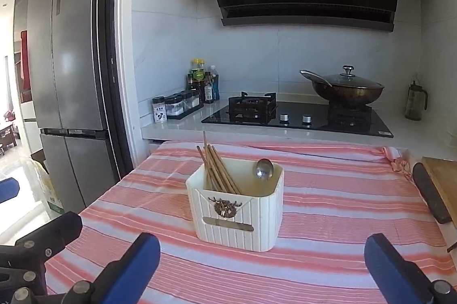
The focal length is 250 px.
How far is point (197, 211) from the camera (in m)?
0.426
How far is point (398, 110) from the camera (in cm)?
118.6
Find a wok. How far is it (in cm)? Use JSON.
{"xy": [345, 89], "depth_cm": 86.4}
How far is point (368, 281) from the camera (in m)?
0.351
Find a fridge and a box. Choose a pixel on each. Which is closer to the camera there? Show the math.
Fridge: at (84, 167), depth ≈ 110.0 cm
Box: at (246, 220), depth ≈ 40.5 cm
Compare the depths: 40.5 < 110.0
Closer: box
